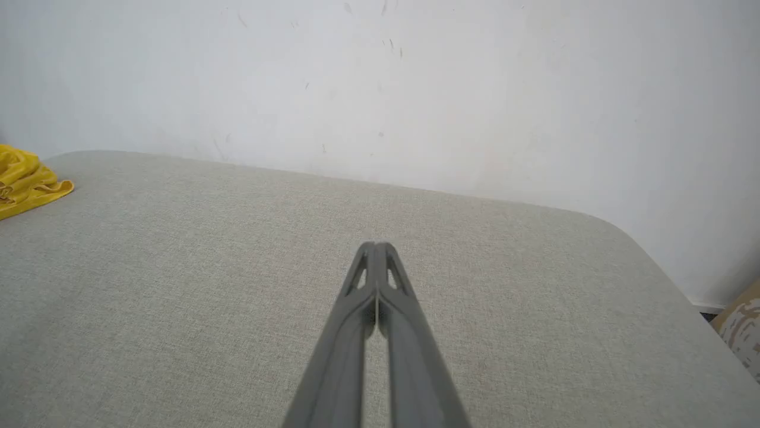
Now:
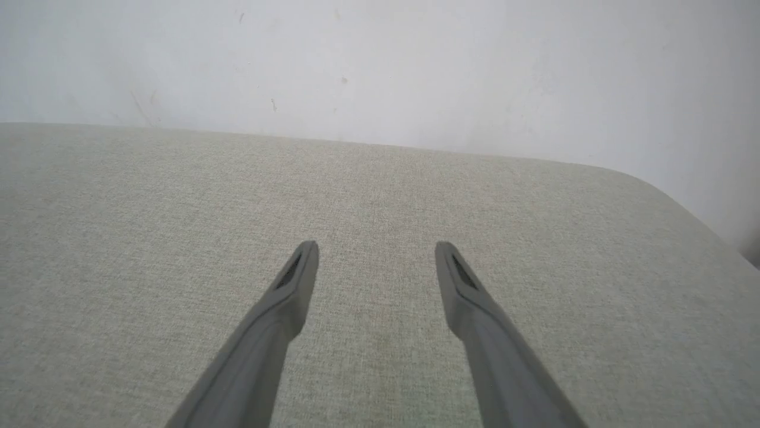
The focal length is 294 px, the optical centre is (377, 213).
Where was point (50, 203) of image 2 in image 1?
[199, 225]
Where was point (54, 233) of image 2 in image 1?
[212, 246]
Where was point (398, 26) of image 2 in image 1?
[425, 99]
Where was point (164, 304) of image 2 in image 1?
[292, 291]
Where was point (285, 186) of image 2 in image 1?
[347, 221]
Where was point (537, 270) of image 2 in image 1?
[510, 286]
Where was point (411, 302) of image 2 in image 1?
[430, 299]
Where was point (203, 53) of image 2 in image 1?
[275, 108]
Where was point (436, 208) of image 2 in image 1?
[448, 242]
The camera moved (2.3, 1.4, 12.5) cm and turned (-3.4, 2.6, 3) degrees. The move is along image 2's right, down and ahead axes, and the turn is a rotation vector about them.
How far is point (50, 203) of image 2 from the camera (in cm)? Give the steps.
Match in image 1: (199, 225)
Lens distortion: too large to triangulate
Estimated depth ~ 21.3 cm
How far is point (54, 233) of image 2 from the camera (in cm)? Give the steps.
Match in image 1: (212, 246)
Lens distortion: too large to triangulate
Estimated depth ~ 18.7 cm
